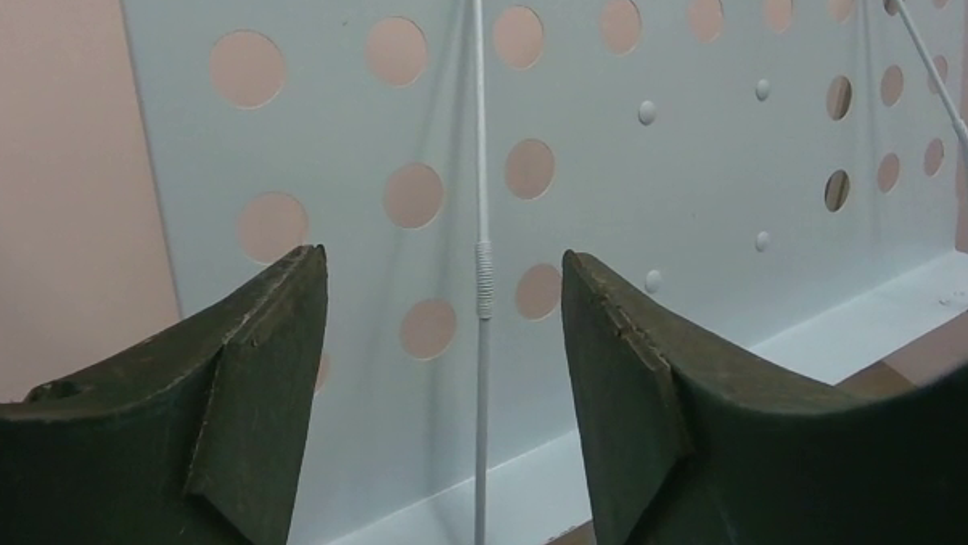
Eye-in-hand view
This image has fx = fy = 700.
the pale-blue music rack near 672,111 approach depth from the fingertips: 10 centimetres
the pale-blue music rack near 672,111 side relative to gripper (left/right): right
